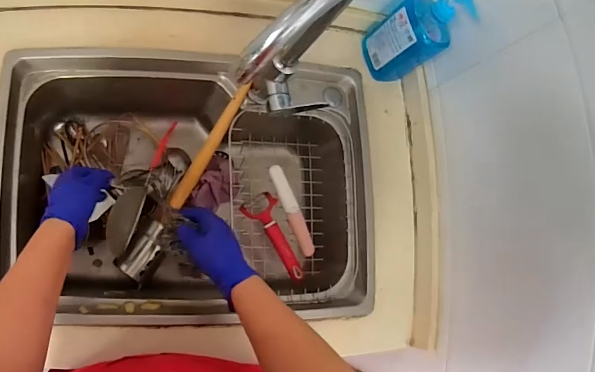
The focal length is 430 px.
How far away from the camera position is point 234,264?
50.7cm

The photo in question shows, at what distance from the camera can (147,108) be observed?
812 millimetres

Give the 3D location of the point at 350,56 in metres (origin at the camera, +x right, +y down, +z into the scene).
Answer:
(0.109, -0.241, 0.787)

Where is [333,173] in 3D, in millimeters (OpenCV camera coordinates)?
(65, -22, 770)

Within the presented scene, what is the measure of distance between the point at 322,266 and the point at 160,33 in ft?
1.603

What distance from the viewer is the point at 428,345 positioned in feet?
2.296

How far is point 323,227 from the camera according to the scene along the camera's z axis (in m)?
0.770

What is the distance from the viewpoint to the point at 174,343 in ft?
1.823

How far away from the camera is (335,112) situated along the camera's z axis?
0.762 m

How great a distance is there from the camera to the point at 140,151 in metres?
0.774

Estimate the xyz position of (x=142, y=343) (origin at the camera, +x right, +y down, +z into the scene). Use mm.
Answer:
(-203, 217, 529)

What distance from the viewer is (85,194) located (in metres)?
0.451

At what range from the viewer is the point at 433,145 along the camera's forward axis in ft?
2.449

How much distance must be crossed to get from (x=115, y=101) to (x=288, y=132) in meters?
0.338
